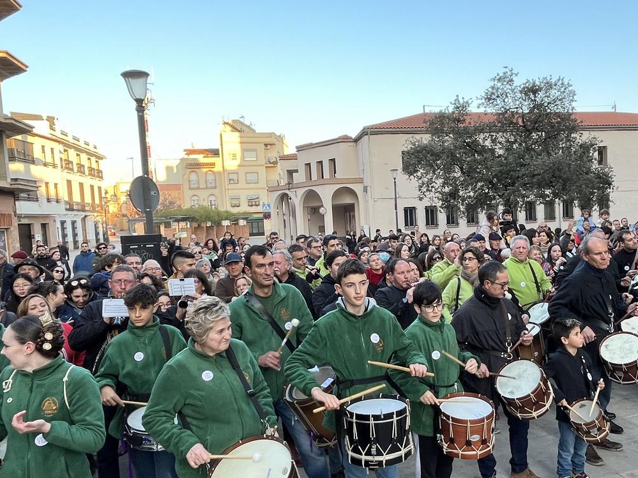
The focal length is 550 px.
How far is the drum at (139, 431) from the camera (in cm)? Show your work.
Edge pixels: (135, 408), (154, 451)
True size: about 32.4 cm
Size in the image = sqrt((154 - 135)^2 + (451 - 408)^2) = 47 px
Distance = focal length * true size / size in the image = 550 * 32.4 / 47 = 379.1 cm
